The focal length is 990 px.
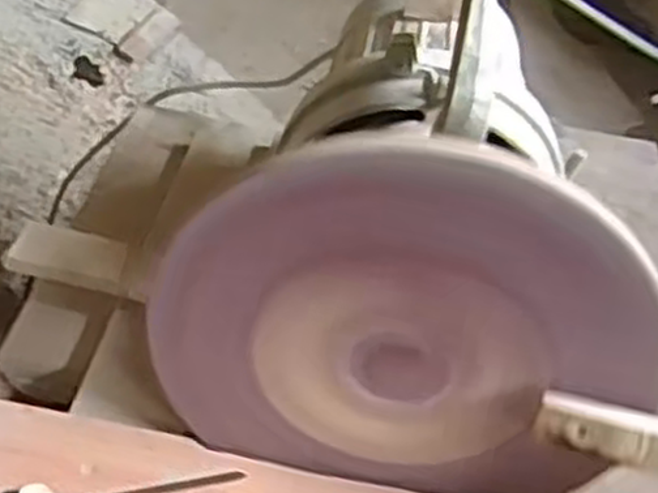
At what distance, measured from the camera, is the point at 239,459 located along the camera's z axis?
59.0cm

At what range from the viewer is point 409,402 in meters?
0.54

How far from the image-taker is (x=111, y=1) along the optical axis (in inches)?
54.85

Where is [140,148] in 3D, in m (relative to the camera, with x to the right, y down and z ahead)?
(-0.168, -0.088, 0.874)

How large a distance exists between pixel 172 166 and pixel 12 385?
248 mm

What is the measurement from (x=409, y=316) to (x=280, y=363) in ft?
0.25

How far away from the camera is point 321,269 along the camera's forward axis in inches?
19.73

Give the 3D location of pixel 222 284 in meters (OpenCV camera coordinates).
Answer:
(-0.055, 0.020, 0.507)

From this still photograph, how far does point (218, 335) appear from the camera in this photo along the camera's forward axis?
52.6cm

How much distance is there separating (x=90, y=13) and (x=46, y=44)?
0.299 feet

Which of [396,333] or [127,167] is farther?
[127,167]

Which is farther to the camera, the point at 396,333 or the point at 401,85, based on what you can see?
the point at 401,85

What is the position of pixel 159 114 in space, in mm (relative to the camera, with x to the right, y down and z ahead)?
(-156, -122, 906)

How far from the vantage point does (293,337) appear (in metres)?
0.52

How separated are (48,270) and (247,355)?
0.620 feet

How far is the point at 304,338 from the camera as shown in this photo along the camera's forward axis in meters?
0.53

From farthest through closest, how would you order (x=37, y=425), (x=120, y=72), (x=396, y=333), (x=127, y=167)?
(x=120, y=72), (x=127, y=167), (x=37, y=425), (x=396, y=333)

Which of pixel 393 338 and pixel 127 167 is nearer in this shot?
pixel 393 338

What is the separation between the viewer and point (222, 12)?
5.695ft

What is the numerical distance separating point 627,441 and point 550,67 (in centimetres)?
103.8

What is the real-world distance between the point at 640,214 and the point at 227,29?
1.00 metres

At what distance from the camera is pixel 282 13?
68.01 inches

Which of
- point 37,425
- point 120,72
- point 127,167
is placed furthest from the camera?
point 120,72
